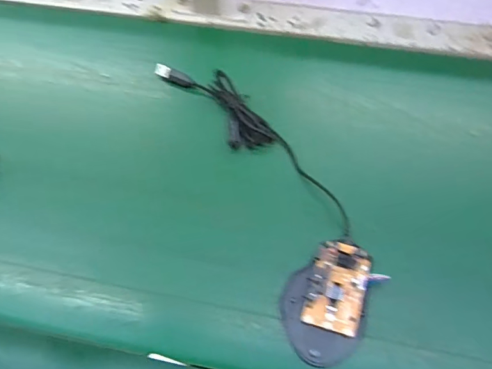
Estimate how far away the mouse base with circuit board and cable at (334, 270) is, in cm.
43.0
